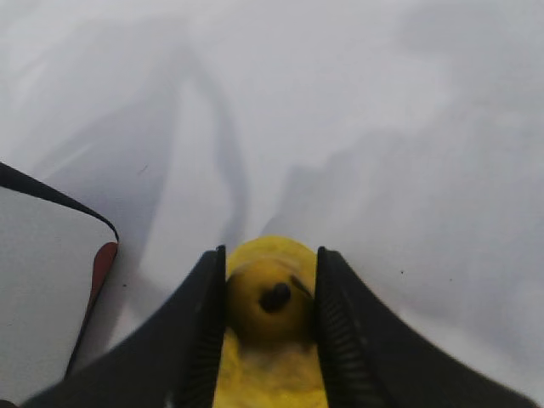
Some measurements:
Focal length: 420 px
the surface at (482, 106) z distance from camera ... 20 centimetres
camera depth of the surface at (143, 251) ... 24 centimetres
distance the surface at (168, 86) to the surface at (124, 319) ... 16 centimetres
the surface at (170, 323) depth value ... 8 centimetres
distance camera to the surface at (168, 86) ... 30 centimetres
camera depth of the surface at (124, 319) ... 23 centimetres
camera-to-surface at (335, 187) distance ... 21 centimetres
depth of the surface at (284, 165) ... 23 centimetres
